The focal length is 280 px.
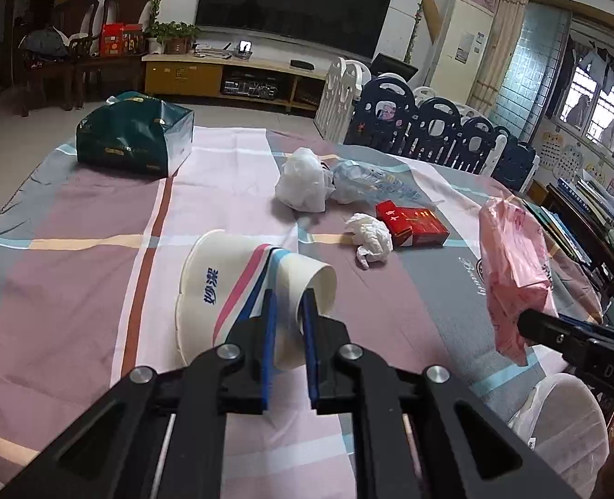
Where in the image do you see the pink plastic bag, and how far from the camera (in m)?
(515, 268), 0.155 m

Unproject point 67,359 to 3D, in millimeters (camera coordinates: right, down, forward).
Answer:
(-165, 83, 134)

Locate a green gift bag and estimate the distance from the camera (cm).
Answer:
[136,134], 28.1 cm

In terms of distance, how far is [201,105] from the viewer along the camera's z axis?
1.911 metres

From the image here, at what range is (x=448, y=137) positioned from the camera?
5.135 feet

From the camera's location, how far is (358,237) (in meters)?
0.298

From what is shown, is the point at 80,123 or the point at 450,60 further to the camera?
the point at 450,60

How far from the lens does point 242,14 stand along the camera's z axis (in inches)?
68.52

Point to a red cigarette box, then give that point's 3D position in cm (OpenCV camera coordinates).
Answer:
(412, 224), at (13.5, -3.0, 34.3)

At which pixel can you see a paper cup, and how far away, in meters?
[253, 295], 0.131 meters

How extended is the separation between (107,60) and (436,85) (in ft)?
9.484

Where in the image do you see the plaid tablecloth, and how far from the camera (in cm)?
(69,217), 22.3 cm

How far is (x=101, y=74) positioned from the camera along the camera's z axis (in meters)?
1.683

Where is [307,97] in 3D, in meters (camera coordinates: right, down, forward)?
(0.021, -1.254, 2.112)

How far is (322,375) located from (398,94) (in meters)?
1.632

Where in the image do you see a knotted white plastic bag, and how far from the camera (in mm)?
[304,182], 300 mm

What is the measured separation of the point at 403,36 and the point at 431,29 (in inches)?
14.76

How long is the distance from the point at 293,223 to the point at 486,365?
0.871 ft

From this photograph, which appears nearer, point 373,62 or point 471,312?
point 471,312

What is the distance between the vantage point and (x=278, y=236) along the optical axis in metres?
0.294

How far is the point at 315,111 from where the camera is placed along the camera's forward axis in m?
2.203

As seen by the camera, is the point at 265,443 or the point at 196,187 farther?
the point at 196,187

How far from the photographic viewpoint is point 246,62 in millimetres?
1781
